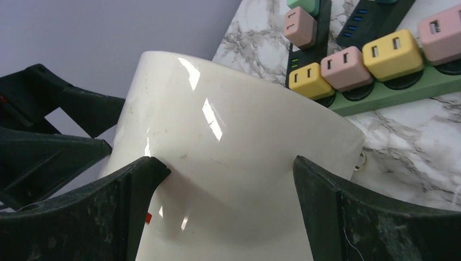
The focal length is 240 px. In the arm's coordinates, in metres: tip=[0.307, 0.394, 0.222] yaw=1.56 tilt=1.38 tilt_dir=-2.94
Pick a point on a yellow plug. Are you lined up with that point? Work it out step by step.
Yellow plug: at (392, 58)
Where the gripper would land if lowered vertically: (223, 161)
Offset right in the picture: about 0.085 m
Offset up in the picture: about 0.105 m
Picture right, in the arm's axes = (cos(yaw), sin(yaw)) = (cos(1.56), sin(1.56)) = (0.011, 1.000)
Picture up, in the arm's axes = (-sin(yaw), cos(yaw)) = (-1.000, 0.011)
Move = offset right * picture right + offset up * picture up = 0.085 * (0.011, 1.000) + 0.105 * (-1.000, 0.011) = (-0.104, 0.086) m
Goal = tip + move = (0.307, 0.394) + (-0.104, 0.086) = (0.203, 0.480) m
Distance to move = sqrt((-0.104)^2 + 0.086^2) = 0.135 m
Lined up (within 0.02 m)? 0.135 >= 0.02, so no
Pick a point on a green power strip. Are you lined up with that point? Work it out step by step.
Green power strip: at (436, 84)
Where the gripper would land if lowered vertically: (223, 161)
Offset right in the picture: about 0.104 m
Offset up in the picture: about 0.087 m
Picture right, in the arm's axes = (cos(yaw), sin(yaw)) = (cos(1.56), sin(1.56)) = (0.011, 1.000)
Picture up, in the arm's axes = (-sin(yaw), cos(yaw)) = (-1.000, 0.011)
Move = offset right * picture right + offset up * picture up = 0.104 * (0.011, 1.000) + 0.087 * (-1.000, 0.011) = (-0.086, 0.105) m
Goal = tip + move = (0.307, 0.394) + (-0.086, 0.105) = (0.221, 0.499) m
Distance to move = sqrt((-0.086)^2 + 0.105^2) = 0.136 m
Lined up (within 0.02 m)? 0.136 >= 0.02, so no
